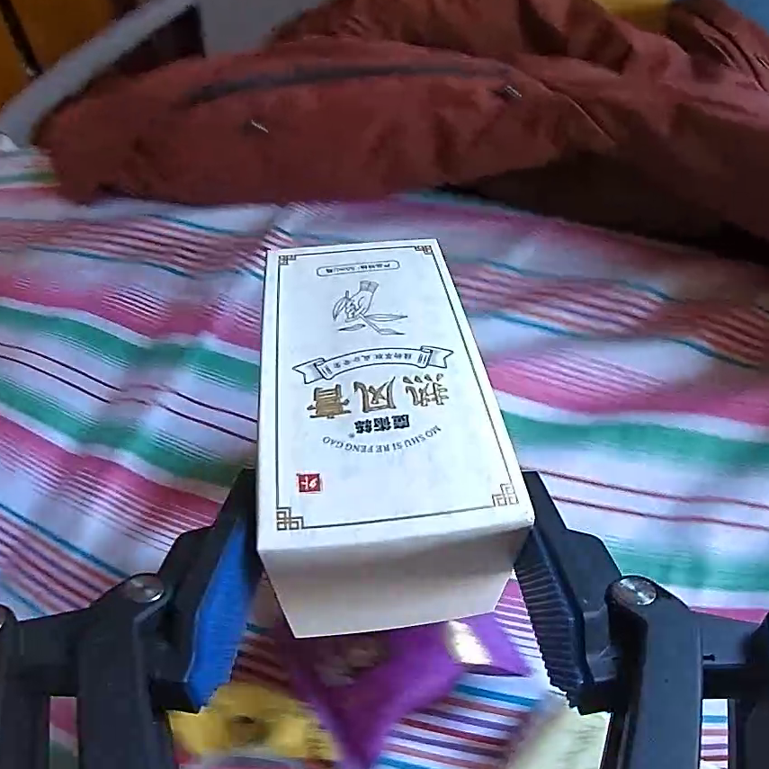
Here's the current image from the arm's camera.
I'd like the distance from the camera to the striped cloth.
Around 7.0 inches.

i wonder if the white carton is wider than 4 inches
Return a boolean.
False

